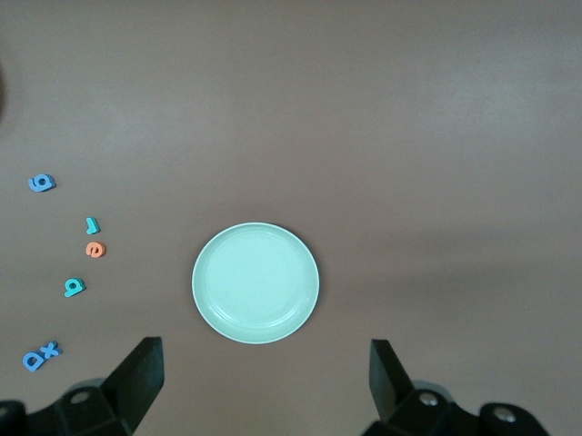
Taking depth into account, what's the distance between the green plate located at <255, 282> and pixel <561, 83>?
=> 22.3 inches.
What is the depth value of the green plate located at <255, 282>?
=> 22.5 inches.
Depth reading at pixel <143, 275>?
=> 22.5 inches.
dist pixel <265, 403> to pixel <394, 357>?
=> 22.0 inches.
